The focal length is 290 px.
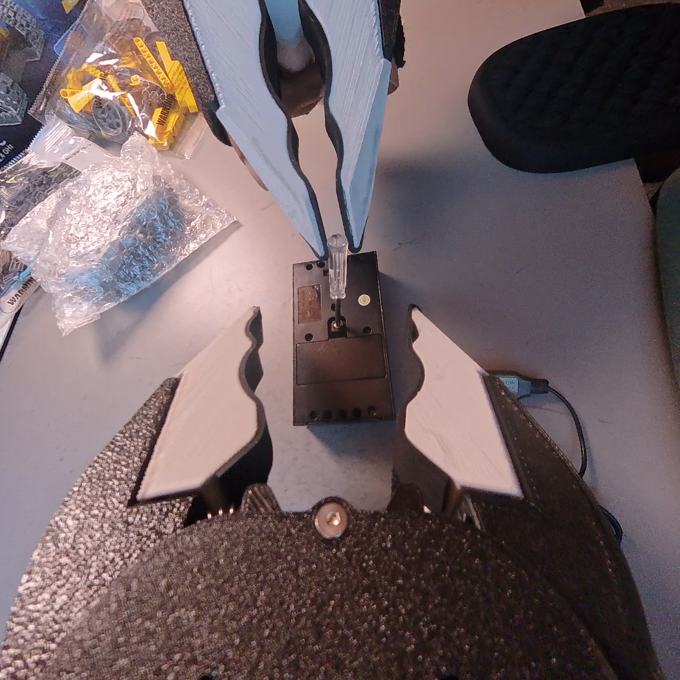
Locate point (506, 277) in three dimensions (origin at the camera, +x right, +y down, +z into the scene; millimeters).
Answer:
(109, -41, 186)

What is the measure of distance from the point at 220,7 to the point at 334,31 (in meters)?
0.039

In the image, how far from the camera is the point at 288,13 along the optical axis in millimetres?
111

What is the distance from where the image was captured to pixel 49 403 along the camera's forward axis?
21.8 cm

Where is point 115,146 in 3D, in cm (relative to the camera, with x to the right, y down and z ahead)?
(-23.7, -20.5, 30.2)

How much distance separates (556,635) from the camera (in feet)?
0.131

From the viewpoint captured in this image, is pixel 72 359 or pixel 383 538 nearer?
pixel 383 538

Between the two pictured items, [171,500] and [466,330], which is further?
[466,330]

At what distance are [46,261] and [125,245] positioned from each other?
6.2 cm

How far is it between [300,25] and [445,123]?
0.548 ft

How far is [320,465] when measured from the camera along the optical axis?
171 mm

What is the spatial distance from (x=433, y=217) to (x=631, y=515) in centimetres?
20.2

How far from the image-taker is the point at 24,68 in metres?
0.319

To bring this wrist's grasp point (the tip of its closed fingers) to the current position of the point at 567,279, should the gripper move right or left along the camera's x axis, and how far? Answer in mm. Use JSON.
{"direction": "right", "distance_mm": 143}

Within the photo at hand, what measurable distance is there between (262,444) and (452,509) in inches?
1.87

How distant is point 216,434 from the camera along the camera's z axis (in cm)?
7.2

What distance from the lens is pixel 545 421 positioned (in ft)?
0.515

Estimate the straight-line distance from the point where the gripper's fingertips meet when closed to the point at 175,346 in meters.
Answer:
0.140

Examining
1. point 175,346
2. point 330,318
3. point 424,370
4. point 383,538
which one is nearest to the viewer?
point 383,538

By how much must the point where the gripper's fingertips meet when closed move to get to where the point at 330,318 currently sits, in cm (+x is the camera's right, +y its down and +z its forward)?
(-0.6, 0.1, 2.3)

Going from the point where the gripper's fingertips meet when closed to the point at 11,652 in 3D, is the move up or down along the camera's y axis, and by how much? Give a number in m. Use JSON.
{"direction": "down", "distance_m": 0.062}

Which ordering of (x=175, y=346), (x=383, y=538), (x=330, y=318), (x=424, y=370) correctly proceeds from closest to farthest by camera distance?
(x=383, y=538)
(x=424, y=370)
(x=330, y=318)
(x=175, y=346)

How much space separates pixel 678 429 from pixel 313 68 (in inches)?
10.09

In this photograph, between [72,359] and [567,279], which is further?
[72,359]

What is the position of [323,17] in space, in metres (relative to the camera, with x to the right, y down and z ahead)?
(-0.006, -0.109, 0.096)

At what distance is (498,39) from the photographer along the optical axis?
254mm

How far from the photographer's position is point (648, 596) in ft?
0.421
